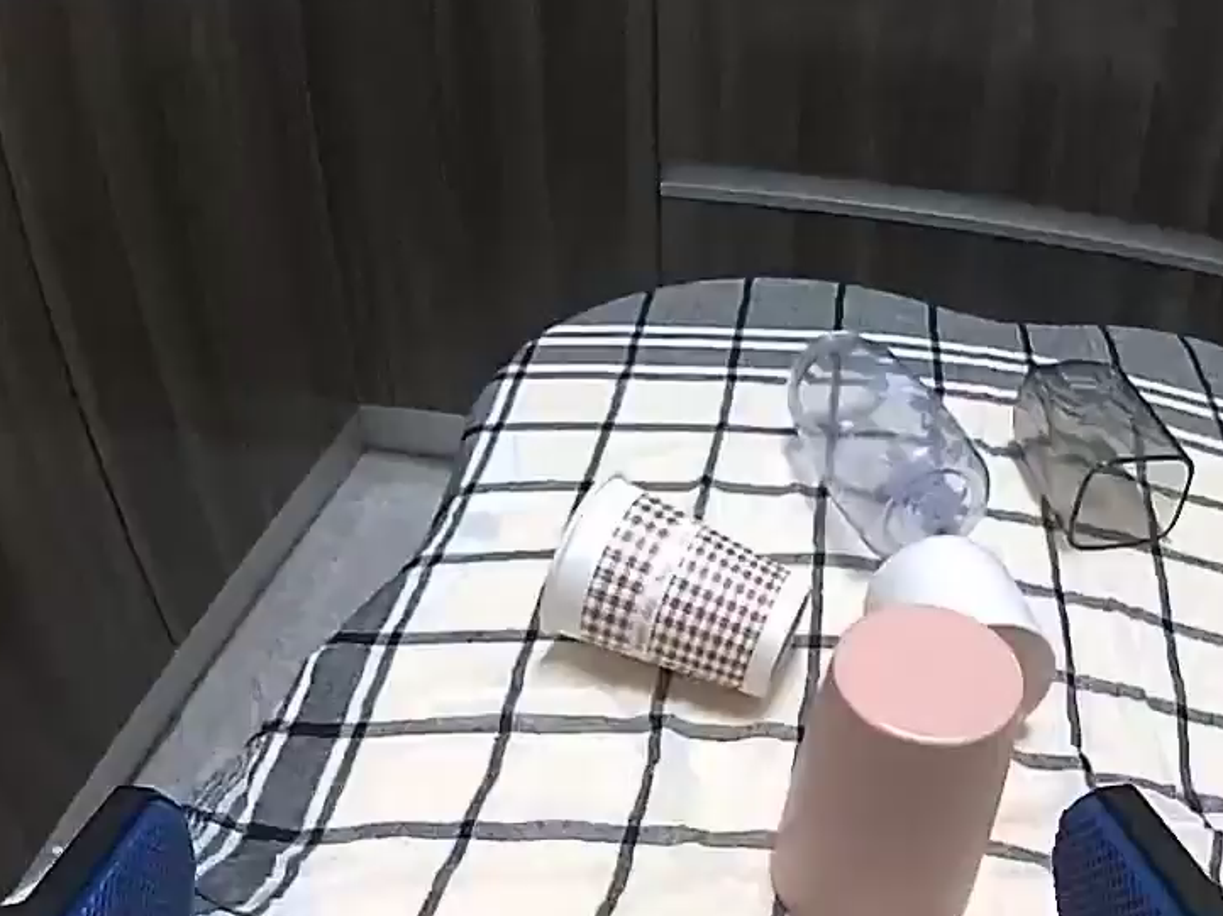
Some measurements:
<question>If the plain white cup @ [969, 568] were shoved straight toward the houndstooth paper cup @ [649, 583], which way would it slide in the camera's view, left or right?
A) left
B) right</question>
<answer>A</answer>
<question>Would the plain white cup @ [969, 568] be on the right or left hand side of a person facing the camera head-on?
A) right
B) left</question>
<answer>B</answer>
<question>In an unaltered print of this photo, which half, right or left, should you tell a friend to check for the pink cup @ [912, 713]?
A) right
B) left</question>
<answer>A</answer>
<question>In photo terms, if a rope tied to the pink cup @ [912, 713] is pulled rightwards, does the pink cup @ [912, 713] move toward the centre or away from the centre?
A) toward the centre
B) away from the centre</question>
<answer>B</answer>
